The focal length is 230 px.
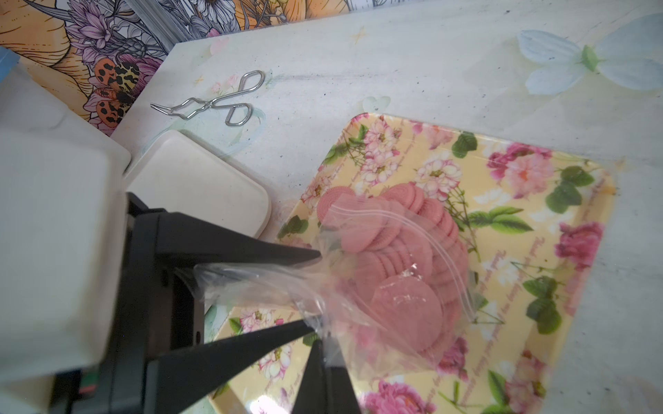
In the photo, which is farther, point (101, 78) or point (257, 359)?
point (101, 78)

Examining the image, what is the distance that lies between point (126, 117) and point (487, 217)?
70.4 centimetres

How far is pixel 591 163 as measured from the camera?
6.41 inches

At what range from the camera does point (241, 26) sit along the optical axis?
520 mm

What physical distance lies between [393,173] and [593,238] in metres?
0.142

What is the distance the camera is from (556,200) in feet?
0.570

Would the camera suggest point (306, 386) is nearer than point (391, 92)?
Yes

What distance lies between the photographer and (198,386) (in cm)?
8.8

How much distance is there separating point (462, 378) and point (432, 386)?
0.020 meters

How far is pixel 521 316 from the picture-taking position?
15.6 cm

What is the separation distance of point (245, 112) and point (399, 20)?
0.838 ft

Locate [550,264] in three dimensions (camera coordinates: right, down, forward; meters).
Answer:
(0.157, 0.031, 0.161)

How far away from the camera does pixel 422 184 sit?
214mm

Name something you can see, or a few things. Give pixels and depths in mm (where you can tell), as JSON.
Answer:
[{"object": "yellow floral tray", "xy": [537, 214], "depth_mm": 174}, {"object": "clear ziploc bag", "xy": [361, 287]}]

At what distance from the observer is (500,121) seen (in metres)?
0.216

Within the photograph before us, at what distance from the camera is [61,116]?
13.60 inches

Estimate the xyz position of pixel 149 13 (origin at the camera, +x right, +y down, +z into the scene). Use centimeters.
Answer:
(-42.4, -45.7, 56.0)

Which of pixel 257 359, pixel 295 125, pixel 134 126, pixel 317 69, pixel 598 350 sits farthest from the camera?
pixel 134 126
